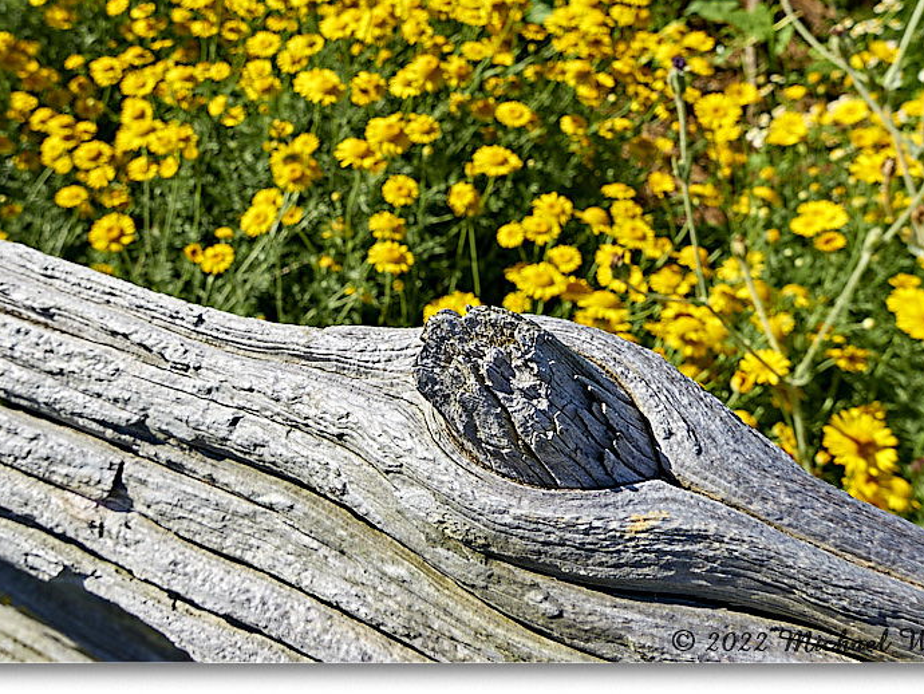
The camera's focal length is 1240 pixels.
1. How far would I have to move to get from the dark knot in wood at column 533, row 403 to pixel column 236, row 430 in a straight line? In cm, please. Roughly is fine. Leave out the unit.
10
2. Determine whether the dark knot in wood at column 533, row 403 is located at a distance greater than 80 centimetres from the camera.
no
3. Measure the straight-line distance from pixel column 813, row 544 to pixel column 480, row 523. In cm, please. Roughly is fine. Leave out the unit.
11
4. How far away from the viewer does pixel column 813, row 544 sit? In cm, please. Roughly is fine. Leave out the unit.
39
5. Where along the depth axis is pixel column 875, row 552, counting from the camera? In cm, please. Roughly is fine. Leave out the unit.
39
